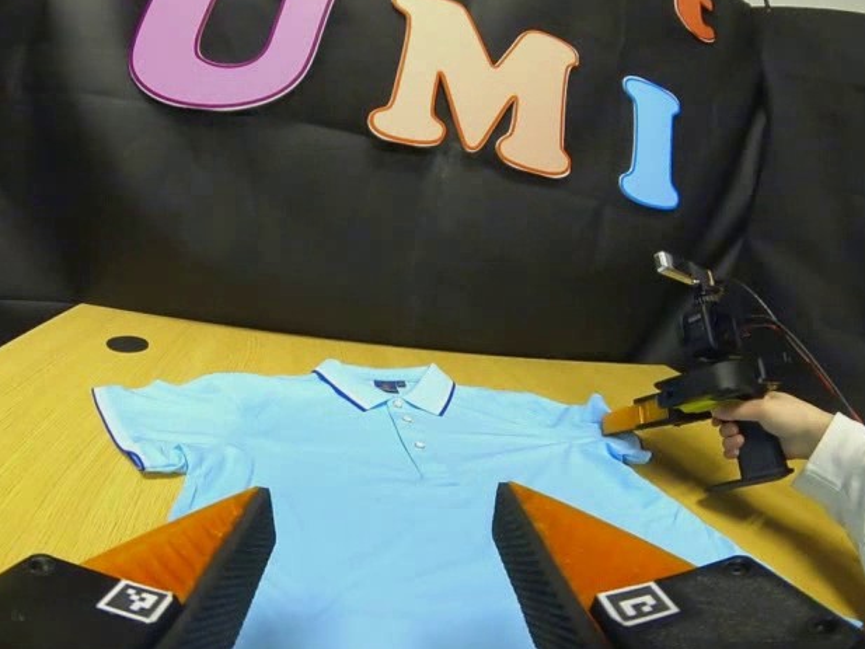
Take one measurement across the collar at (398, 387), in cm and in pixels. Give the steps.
Real size ≈ 14.4 cm
Edges: (326, 382), (453, 391)
Size in pixels = sqrt((453 - 326)^2 + (391 - 382)^2) = 127 px
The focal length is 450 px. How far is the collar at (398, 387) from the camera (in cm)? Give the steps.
Depth = focal length * real size / size in pixels = 450 * 14.4 / 127 = 51.0 cm
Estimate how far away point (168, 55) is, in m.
0.48
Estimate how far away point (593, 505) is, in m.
0.31
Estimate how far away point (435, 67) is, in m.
0.56
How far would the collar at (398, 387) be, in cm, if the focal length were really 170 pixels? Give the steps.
Depth = focal length * real size / size in pixels = 170 * 14.4 / 127 = 19.3 cm
